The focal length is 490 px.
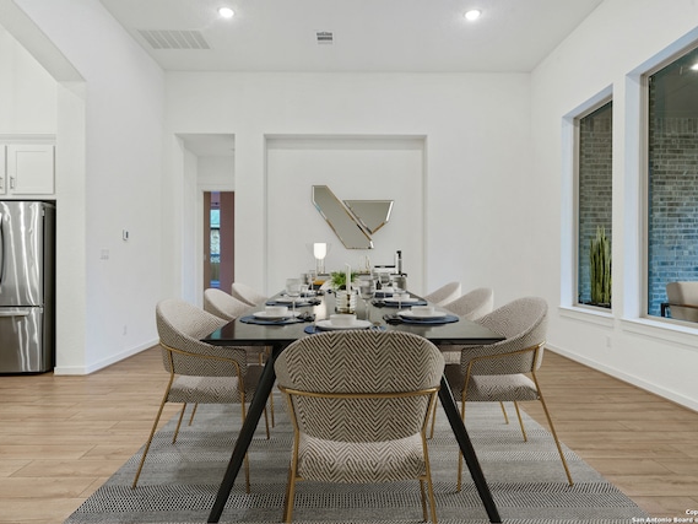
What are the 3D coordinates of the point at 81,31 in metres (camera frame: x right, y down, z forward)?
(-2.26, -1.95, 4.13)

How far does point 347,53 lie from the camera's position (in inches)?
216

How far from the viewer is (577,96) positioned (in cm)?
490

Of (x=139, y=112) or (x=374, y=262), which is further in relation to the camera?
(x=374, y=262)

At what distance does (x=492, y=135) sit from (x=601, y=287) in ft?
7.63

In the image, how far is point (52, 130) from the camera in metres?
4.50

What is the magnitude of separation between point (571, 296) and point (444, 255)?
4.91 ft

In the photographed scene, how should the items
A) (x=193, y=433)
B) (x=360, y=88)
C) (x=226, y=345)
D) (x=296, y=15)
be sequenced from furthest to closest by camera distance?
(x=360, y=88) > (x=296, y=15) > (x=193, y=433) > (x=226, y=345)

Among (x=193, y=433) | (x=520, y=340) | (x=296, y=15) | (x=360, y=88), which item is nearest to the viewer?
(x=520, y=340)

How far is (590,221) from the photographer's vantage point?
4920mm

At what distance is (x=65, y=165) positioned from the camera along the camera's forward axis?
4.17 meters

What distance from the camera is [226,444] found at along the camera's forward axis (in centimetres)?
258

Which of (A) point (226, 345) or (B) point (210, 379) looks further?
(B) point (210, 379)

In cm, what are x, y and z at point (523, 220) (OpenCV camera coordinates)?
(214, -51, 605)

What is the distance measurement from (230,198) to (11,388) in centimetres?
632

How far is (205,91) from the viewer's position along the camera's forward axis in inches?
234

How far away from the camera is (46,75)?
456cm

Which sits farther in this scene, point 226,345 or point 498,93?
point 498,93

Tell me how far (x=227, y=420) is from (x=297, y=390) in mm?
1797

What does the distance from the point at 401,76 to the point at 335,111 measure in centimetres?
92

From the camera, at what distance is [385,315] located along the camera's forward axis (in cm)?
229

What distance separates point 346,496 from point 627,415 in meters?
2.08

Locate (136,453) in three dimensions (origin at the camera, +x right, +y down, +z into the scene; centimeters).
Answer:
(-106, 96, 246)
